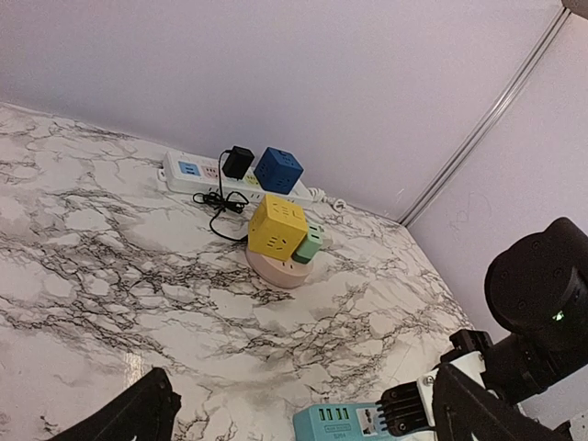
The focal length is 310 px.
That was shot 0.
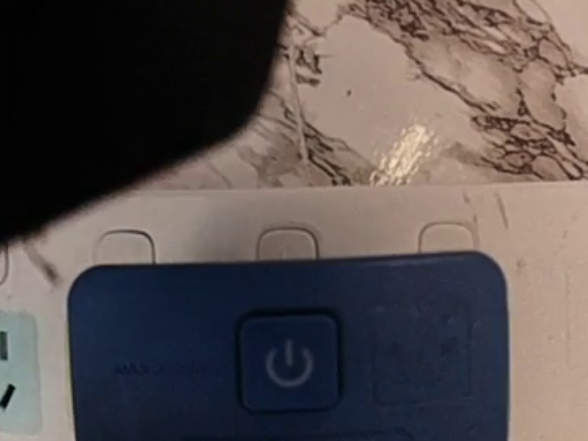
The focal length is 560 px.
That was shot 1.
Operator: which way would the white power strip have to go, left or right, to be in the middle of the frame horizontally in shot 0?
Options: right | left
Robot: right
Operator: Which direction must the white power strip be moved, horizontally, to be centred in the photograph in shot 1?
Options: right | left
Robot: left
